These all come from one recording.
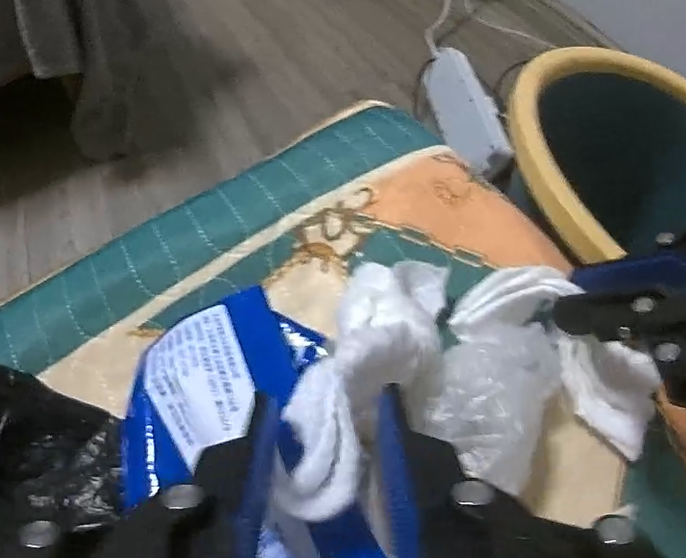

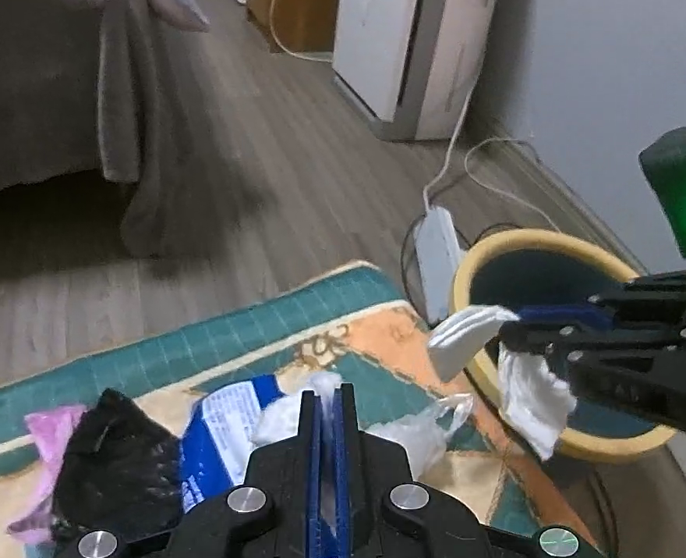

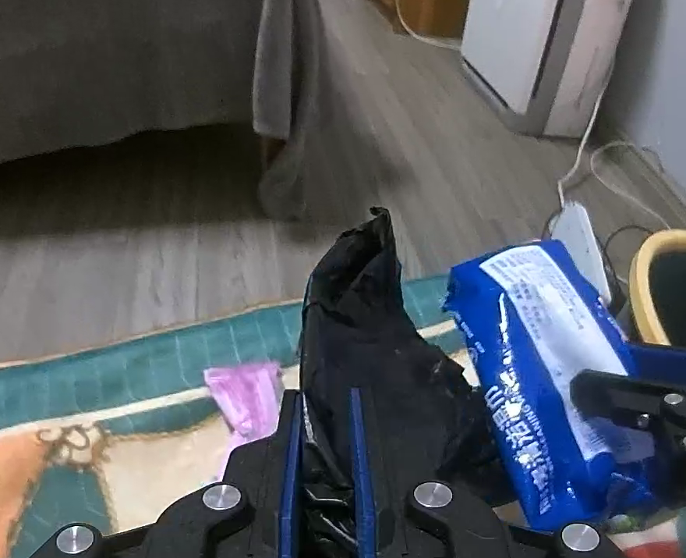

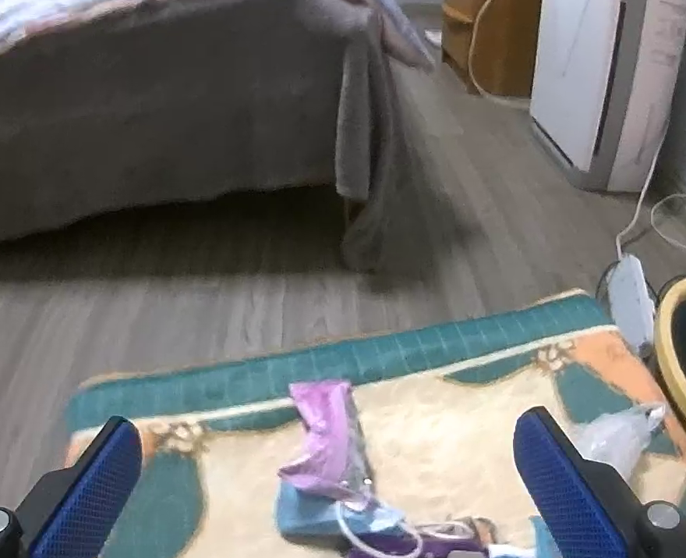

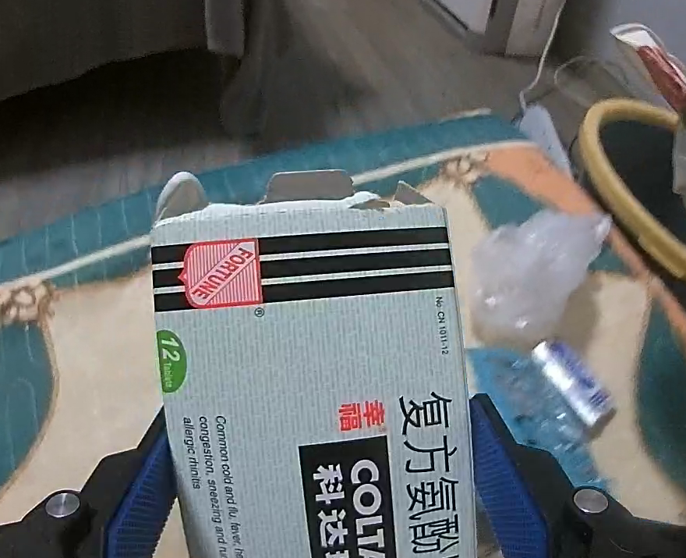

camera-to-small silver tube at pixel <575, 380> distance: 9.6 inches.
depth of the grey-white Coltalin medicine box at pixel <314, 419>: 3.9 inches.
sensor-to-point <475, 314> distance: 11.1 inches.
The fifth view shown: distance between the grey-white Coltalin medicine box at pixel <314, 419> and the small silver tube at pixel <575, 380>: 7.9 inches.
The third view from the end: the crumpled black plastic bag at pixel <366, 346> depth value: 6.1 inches.
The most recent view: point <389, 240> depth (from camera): 4.4 inches.
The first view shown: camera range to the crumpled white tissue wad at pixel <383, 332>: 5.6 inches.
